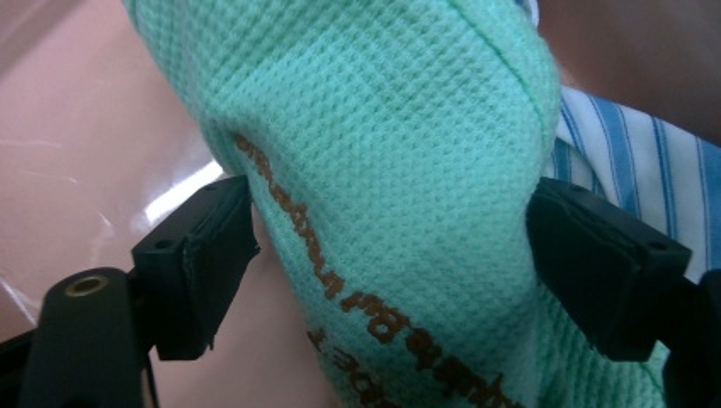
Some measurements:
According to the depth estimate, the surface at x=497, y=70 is 8 centimetres from the camera.
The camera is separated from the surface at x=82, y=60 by 12 centimetres.
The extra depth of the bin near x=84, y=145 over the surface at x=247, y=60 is 4 centimetres.
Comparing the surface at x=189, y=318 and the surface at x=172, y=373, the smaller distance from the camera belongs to the surface at x=189, y=318.
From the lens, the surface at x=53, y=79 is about 12 centimetres away.
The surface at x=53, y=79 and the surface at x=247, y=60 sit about 9 centimetres from each other.
